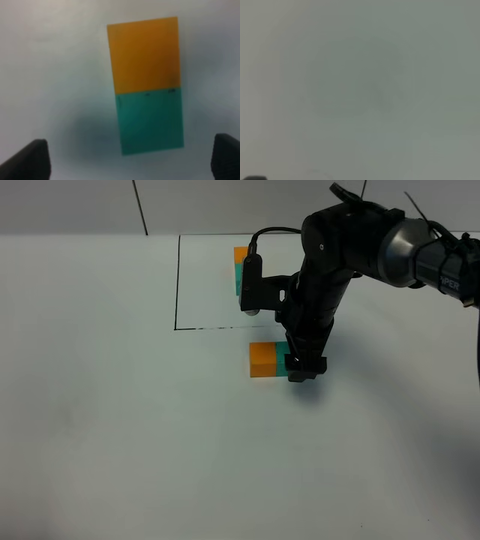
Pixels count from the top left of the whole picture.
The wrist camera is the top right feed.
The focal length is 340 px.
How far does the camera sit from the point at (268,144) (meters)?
0.324 metres
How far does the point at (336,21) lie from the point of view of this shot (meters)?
0.398 metres
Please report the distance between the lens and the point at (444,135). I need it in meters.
0.324 metres
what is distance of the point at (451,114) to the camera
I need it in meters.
0.336 metres
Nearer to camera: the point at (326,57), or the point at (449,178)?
The point at (449,178)
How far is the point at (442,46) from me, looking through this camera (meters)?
0.379 metres
